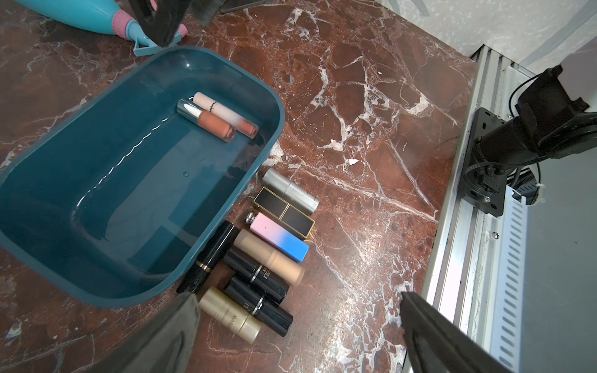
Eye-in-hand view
The distance from the fingertips to the gold lipstick is 14.3 cm.
The lateral move that lines the hand up with the storage box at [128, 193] is 19.2 cm left.
The forward offset of the storage box from the gripper's fingertips along the approach axis is 14.6 cm.
